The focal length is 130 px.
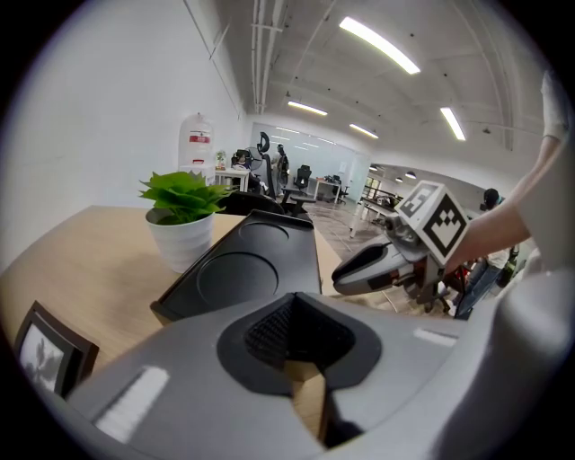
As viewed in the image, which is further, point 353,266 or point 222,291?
point 353,266

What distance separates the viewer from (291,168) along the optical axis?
4398 mm

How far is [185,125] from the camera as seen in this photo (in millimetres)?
840

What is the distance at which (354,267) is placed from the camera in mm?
198

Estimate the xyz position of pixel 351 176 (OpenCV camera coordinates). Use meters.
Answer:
(2.400, -2.031, 4.822)

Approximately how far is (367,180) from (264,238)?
18.842 feet

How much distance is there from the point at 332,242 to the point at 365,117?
4769 mm

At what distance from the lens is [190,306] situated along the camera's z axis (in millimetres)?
84

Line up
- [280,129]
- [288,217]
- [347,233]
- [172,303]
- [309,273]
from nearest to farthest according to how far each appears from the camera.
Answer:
1. [172,303]
2. [309,273]
3. [288,217]
4. [347,233]
5. [280,129]

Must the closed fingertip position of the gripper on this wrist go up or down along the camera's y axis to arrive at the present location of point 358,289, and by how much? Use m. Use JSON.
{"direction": "down", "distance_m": 0.027}

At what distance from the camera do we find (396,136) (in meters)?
3.341

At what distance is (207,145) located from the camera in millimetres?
1045

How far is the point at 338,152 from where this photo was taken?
4.389 meters

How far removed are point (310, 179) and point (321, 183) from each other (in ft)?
1.376

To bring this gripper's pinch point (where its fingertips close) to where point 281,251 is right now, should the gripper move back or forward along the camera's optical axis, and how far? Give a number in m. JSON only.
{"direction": "forward", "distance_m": 0.078}

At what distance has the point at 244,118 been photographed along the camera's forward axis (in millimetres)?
3299

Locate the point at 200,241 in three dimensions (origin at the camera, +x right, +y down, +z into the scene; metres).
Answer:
(-0.126, 0.018, 0.171)

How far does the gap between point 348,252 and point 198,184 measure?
2014 millimetres

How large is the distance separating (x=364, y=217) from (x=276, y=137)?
3.794 meters

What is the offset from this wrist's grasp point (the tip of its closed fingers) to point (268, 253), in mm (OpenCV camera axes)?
(-37, -20, 65)

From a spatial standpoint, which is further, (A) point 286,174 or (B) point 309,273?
(A) point 286,174

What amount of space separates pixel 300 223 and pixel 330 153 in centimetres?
509.6

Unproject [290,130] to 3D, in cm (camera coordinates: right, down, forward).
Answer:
(1.6, -323.6, 389.8)

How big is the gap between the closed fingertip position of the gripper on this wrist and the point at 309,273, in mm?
49

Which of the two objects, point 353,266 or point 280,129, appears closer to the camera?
point 353,266

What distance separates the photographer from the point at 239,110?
256.5cm

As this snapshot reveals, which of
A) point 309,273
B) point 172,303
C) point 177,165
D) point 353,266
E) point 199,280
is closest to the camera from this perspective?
point 172,303
